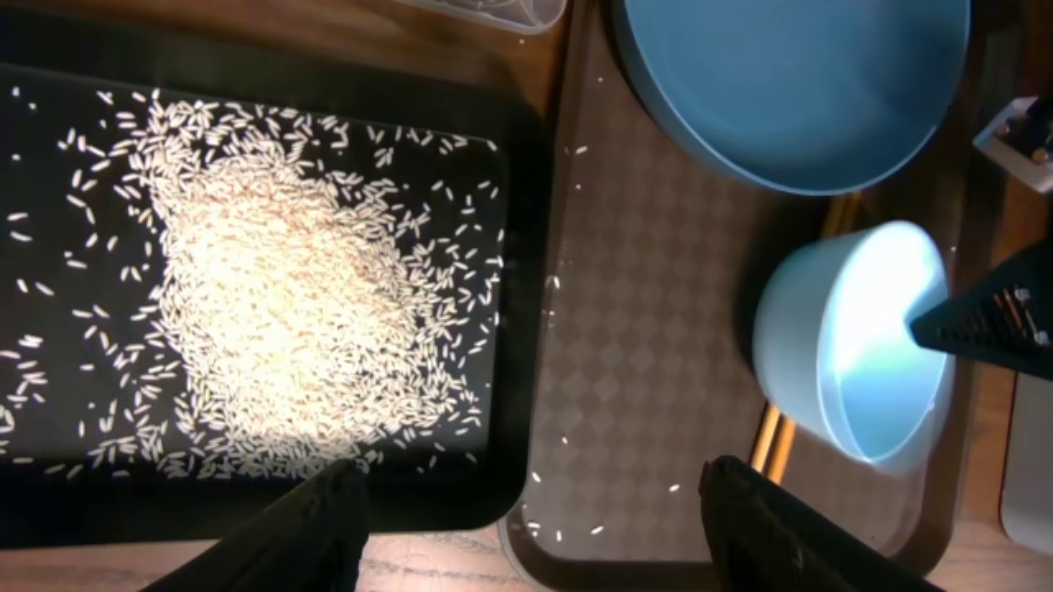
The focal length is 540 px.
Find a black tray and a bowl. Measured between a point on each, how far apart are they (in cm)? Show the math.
Black tray: at (56, 510), depth ≈ 20.3 cm
Bowl: at (853, 380), depth ≈ 30.1 cm
Difference in the image plane ≈ 36.7 cm
Depth difference = 30.1 − 20.3 = 9.8 cm
Distance = √(difference in the image plane² + depth difference²) = √(36.7² + 9.8²) = 38.0 cm
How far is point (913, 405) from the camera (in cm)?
28.5
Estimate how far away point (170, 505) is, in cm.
21.8
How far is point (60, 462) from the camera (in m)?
0.217
